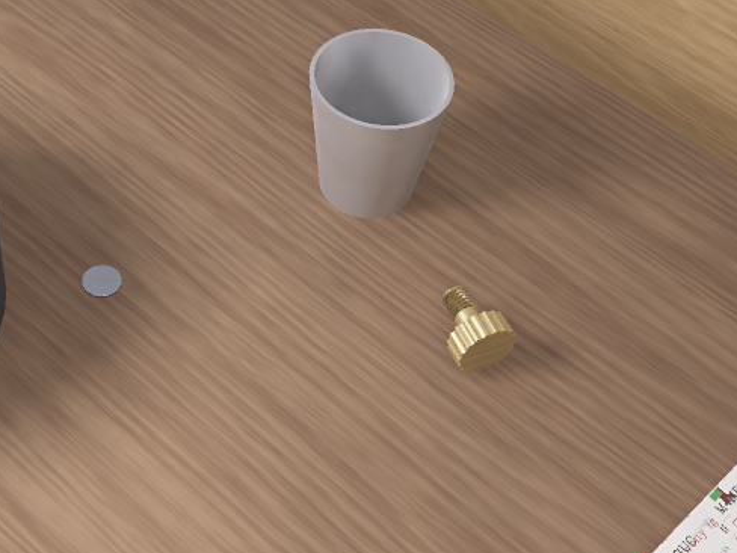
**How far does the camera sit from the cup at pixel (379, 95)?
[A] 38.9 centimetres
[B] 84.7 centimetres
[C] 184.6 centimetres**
B

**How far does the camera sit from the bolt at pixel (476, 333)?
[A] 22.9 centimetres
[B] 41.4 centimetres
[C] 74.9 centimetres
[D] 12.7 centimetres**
C

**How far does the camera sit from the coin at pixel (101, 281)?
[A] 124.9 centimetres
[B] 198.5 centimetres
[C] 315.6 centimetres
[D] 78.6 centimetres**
D

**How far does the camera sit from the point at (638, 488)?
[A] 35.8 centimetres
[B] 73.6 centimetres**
B

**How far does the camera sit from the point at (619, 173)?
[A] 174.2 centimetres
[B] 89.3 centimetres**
B

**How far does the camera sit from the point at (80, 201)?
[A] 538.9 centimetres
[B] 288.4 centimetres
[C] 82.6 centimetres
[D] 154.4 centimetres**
C

